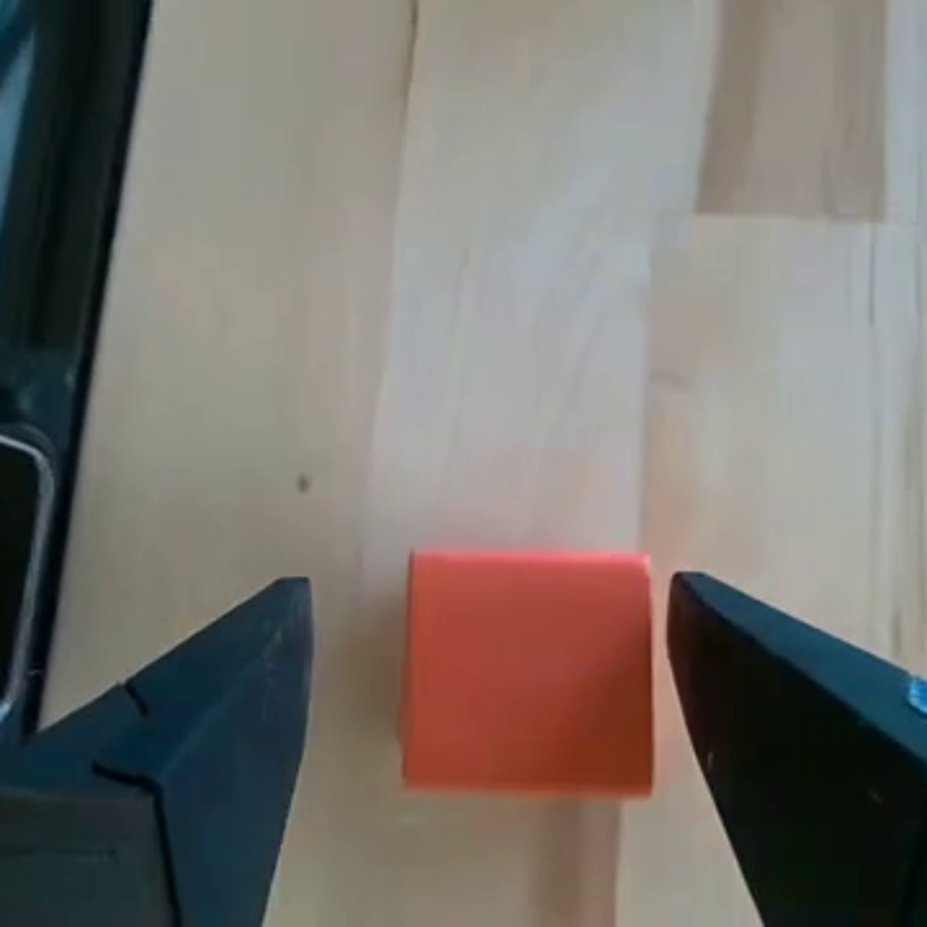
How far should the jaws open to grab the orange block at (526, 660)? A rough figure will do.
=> Roughly 3 centimetres.
